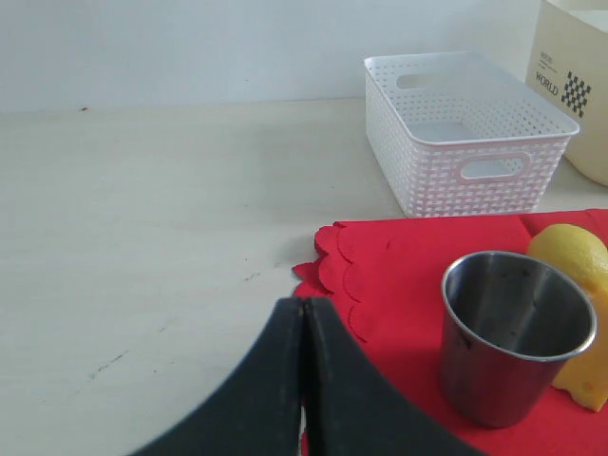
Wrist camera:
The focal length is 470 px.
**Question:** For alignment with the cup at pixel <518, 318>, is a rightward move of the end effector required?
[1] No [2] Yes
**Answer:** 2

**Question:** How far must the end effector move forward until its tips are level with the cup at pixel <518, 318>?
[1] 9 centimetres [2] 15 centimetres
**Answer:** 2

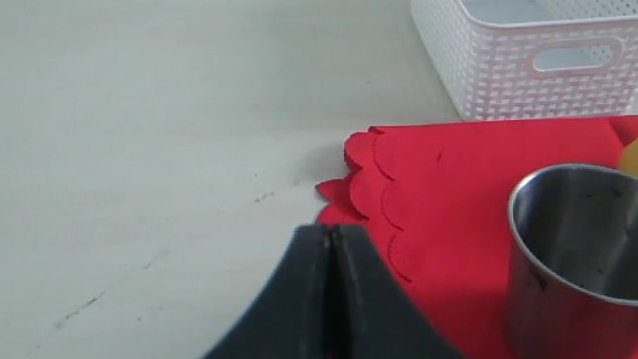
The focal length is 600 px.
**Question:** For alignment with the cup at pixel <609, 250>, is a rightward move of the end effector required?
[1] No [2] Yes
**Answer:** 2

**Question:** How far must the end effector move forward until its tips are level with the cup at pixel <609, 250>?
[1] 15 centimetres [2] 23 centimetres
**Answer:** 1

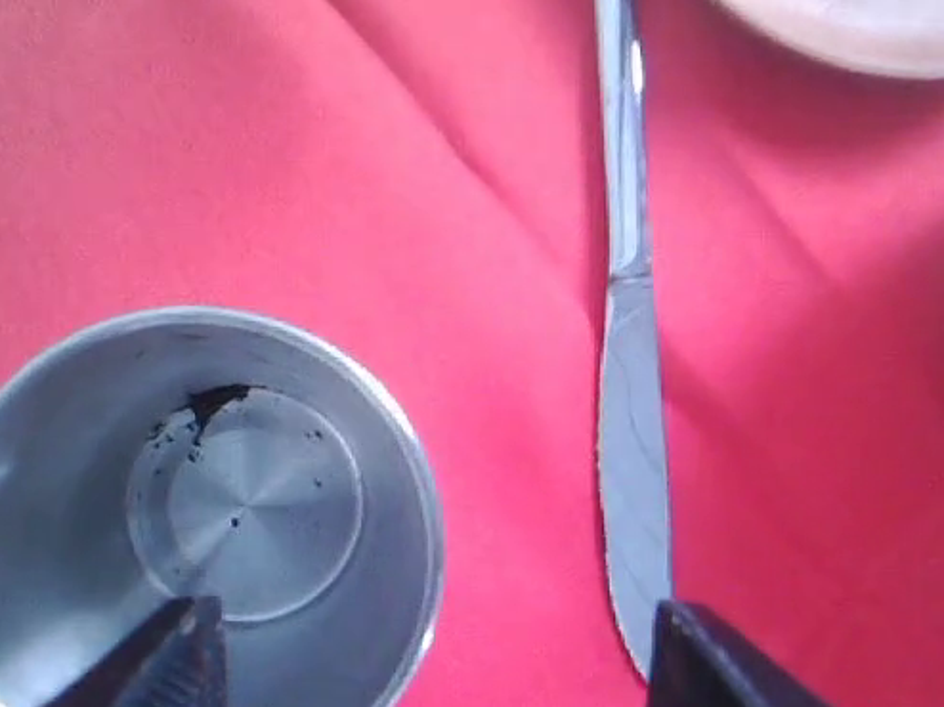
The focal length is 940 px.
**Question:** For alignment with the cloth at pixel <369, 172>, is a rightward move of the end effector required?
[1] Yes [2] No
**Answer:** 2

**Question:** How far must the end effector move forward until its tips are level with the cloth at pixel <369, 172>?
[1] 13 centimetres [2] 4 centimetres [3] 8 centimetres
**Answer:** 1

